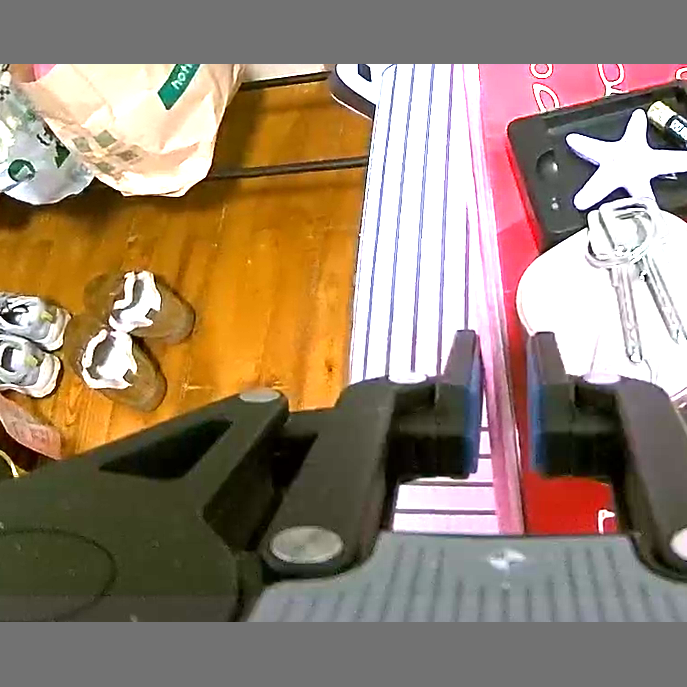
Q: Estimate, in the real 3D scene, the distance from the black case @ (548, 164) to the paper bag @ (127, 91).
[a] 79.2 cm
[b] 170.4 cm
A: a
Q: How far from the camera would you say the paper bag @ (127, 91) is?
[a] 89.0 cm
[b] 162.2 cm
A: a
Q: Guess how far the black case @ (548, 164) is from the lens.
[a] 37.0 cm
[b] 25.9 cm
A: b
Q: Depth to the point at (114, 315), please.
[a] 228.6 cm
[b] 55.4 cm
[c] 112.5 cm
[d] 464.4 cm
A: c
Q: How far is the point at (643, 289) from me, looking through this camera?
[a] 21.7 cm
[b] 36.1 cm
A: a
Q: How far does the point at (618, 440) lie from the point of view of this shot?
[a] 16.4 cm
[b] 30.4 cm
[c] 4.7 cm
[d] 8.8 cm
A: d
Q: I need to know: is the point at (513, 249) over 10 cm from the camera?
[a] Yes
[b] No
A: a
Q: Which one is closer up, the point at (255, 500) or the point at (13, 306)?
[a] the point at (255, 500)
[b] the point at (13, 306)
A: a
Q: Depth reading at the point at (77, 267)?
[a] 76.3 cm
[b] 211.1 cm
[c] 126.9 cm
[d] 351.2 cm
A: c
